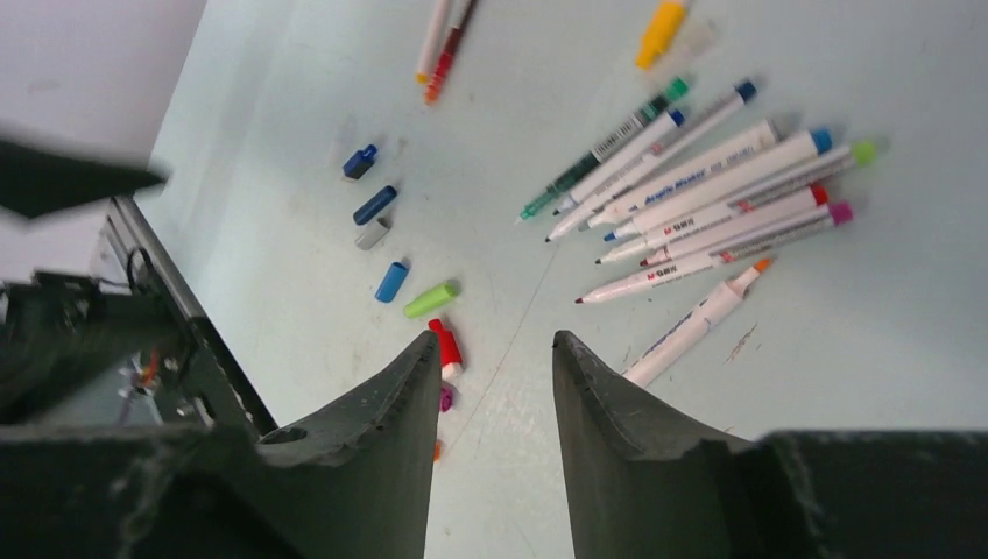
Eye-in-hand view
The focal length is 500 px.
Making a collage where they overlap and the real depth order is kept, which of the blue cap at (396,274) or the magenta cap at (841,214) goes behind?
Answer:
the blue cap
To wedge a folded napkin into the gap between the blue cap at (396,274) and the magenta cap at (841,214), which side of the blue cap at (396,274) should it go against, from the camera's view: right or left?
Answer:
right
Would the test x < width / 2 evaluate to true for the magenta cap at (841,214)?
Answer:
no
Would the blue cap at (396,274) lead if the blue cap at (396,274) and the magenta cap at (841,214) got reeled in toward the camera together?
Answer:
no
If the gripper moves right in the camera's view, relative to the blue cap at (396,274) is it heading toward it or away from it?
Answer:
away from it
